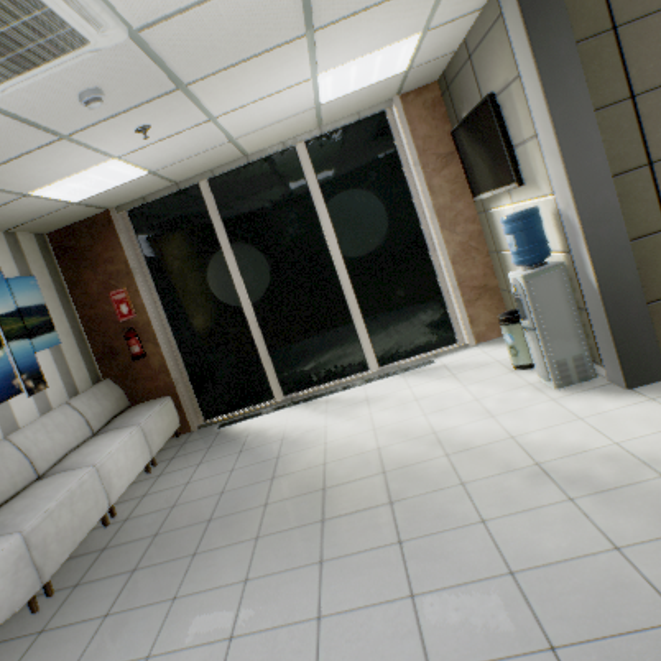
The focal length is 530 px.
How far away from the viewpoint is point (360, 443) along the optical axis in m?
4.99

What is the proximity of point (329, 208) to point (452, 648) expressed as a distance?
5.57 meters

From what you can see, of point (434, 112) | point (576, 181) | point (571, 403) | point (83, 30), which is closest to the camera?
point (83, 30)

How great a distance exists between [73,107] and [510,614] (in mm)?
3899

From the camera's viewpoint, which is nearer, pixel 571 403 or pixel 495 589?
pixel 495 589

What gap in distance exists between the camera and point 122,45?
2878 mm

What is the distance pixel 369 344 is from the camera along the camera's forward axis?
286 inches

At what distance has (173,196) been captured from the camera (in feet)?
22.9

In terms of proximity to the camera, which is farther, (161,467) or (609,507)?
(161,467)

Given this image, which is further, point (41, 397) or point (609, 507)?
point (41, 397)

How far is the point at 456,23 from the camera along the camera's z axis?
15.7ft

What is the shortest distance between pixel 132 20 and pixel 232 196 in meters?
4.34

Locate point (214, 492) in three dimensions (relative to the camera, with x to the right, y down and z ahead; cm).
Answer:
(-111, 153, 488)

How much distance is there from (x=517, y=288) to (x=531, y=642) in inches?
121

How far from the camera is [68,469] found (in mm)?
4875

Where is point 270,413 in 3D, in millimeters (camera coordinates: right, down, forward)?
(-831, 1100, 6958)

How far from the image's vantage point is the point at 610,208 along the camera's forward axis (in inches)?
166

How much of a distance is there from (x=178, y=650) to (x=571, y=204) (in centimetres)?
405

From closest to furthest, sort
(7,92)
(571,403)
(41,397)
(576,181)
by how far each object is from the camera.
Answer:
1. (7,92)
2. (576,181)
3. (571,403)
4. (41,397)

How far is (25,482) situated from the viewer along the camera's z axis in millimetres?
4640

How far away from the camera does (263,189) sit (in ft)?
22.9

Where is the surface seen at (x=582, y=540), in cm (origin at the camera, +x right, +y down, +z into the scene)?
(125, 106, 285)

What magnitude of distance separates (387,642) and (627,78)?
409 centimetres
